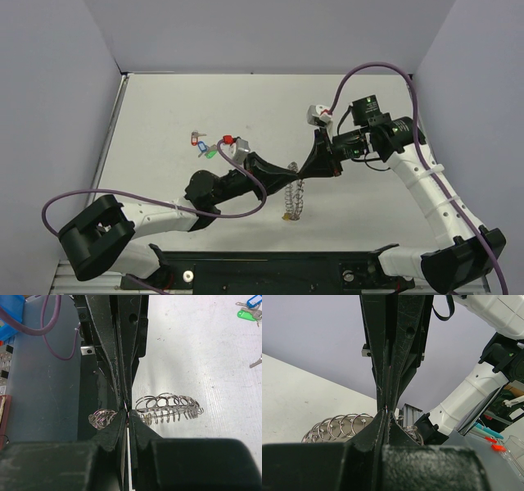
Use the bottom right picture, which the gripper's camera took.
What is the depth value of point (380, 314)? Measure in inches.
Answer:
5.5
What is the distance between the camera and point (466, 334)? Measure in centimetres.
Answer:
59.5
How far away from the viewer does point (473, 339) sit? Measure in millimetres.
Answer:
600
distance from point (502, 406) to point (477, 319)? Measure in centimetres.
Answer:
95.6
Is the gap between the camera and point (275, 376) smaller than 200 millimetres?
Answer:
No
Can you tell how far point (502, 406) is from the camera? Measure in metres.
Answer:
1.251
